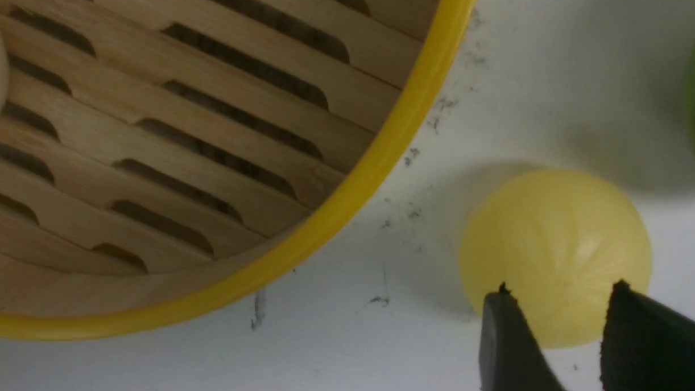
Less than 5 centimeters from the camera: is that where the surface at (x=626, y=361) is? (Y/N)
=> N.
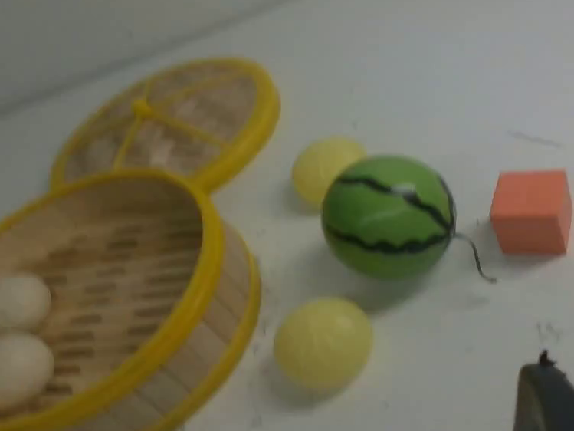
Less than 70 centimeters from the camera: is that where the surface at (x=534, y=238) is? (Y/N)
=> Y.
